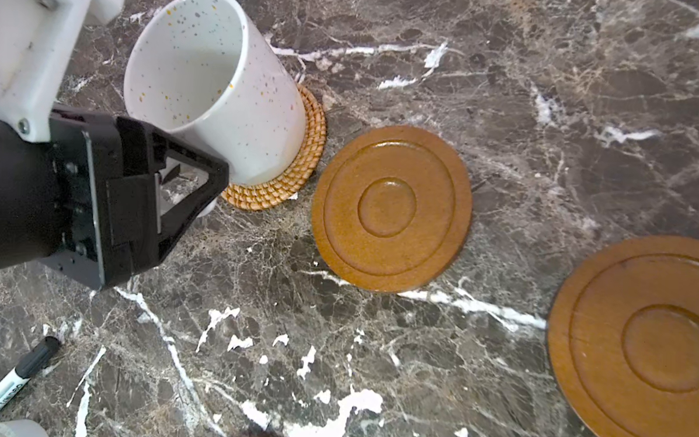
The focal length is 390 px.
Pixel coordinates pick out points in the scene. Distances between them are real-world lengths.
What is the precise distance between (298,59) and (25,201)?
0.780 ft

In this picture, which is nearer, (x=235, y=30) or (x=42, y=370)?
(x=235, y=30)

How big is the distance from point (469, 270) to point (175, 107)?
0.222 metres

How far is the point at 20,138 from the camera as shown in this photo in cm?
15.6

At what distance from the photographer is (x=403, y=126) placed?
27.6 cm

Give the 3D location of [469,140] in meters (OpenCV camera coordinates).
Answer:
(0.081, -0.049, 0.271)

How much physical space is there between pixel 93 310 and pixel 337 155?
0.250 meters

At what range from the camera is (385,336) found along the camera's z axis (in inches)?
9.91

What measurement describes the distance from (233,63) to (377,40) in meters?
0.113

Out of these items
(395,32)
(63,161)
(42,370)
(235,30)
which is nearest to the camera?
(63,161)

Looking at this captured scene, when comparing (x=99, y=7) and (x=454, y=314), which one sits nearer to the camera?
(x=99, y=7)

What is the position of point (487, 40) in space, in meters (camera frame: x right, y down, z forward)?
(0.098, -0.117, 0.287)

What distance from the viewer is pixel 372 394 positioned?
244 millimetres

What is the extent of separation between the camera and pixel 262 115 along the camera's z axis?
0.788ft

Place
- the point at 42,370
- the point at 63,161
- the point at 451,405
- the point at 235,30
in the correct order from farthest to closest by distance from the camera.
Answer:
the point at 42,370 > the point at 235,30 > the point at 451,405 > the point at 63,161

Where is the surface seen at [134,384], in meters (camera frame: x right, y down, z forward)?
(-0.171, 0.123, 0.302)

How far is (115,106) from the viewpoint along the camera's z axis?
0.400 m

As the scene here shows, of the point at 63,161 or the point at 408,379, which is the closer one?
the point at 63,161

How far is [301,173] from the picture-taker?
0.300 metres

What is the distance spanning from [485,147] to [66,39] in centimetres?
23.2

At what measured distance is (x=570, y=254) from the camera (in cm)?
23.2

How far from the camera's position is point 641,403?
0.641 ft

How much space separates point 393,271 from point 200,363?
161mm
